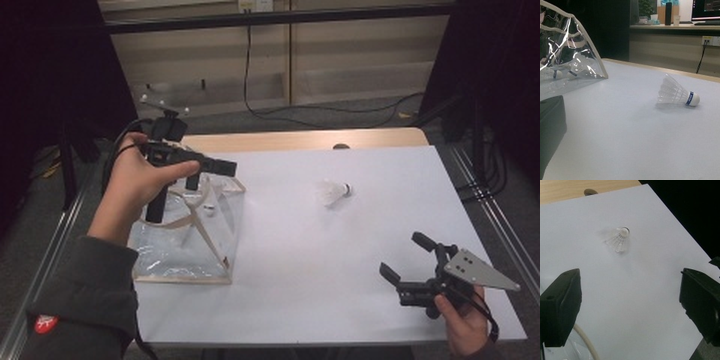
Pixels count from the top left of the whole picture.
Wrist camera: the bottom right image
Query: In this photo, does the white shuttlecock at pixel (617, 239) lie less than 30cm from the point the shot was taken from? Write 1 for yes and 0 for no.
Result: 0
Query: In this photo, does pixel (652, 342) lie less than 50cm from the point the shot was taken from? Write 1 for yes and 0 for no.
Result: 1
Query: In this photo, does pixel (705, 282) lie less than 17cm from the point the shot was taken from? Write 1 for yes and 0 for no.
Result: 1
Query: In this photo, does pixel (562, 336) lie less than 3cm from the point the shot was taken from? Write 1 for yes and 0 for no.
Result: 0
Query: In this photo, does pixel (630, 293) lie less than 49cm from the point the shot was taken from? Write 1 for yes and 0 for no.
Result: 1
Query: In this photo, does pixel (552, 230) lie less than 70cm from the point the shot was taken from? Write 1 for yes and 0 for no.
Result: 1
